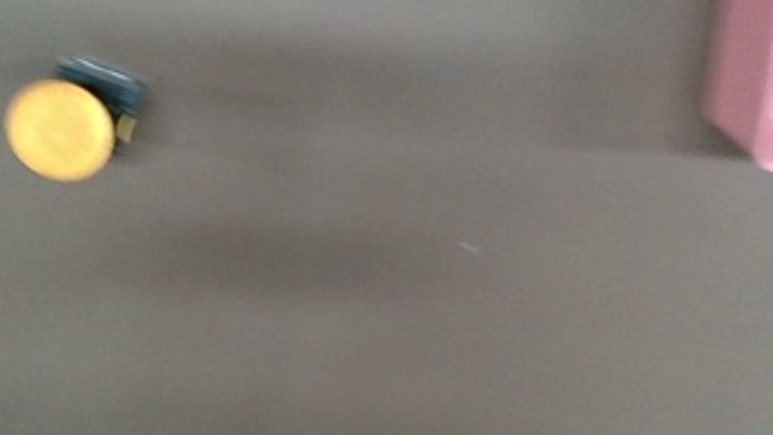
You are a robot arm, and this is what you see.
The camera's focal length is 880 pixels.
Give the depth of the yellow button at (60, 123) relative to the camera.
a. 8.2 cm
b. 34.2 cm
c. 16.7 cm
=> b.
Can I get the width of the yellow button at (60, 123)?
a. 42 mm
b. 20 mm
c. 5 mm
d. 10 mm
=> a.
